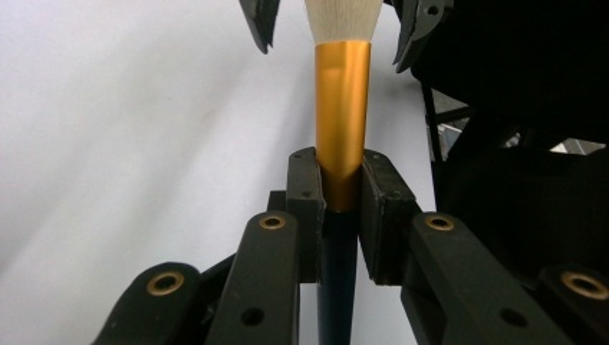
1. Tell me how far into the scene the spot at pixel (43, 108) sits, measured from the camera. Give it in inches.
8.5
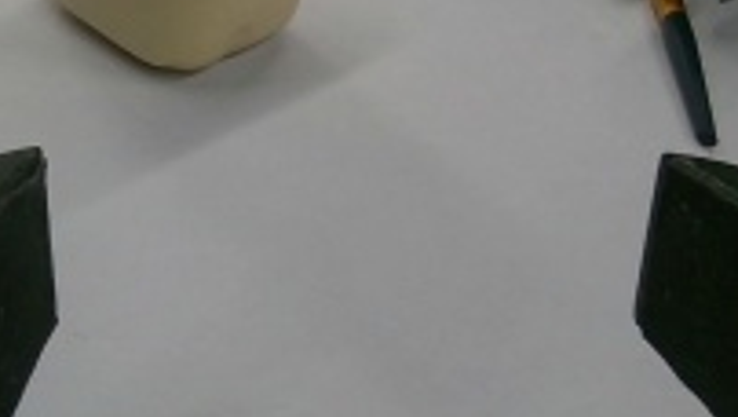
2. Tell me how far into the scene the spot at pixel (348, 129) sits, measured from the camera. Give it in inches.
11.7
